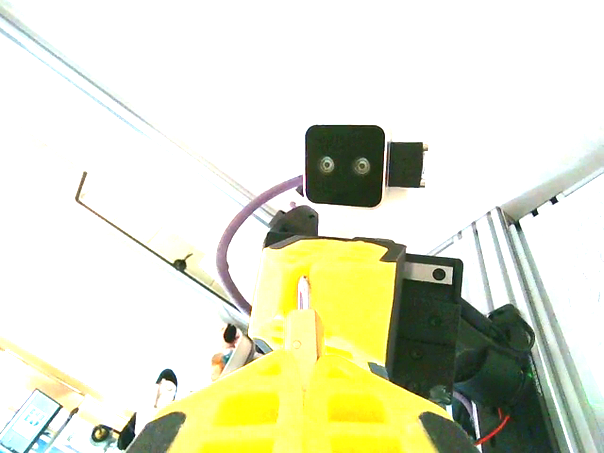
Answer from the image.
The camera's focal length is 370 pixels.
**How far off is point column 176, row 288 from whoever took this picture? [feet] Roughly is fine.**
about 10 ft

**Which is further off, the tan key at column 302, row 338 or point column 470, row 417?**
point column 470, row 417

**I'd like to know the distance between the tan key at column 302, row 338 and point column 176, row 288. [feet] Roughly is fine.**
about 10 ft

